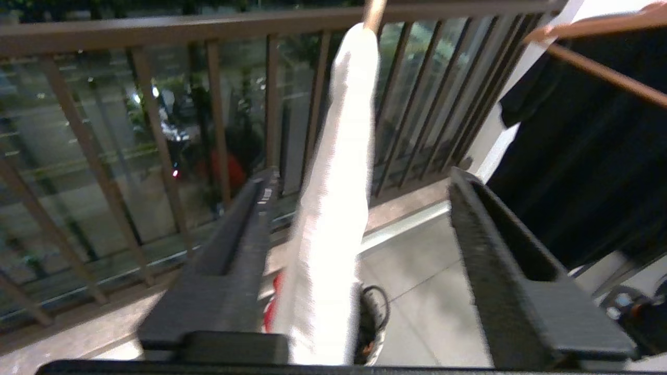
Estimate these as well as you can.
From the look of it, the spot at pixel (404, 247) is 1.7 m from the camera.
A straight line from the spot at pixel (476, 162) to the spot at pixel (410, 194) would be 0.4 m long.
The spot at pixel (399, 350) sits 1.3 m from the camera.
A straight line from the spot at pixel (404, 247) to the spot at pixel (399, 350) would be 0.5 m long.
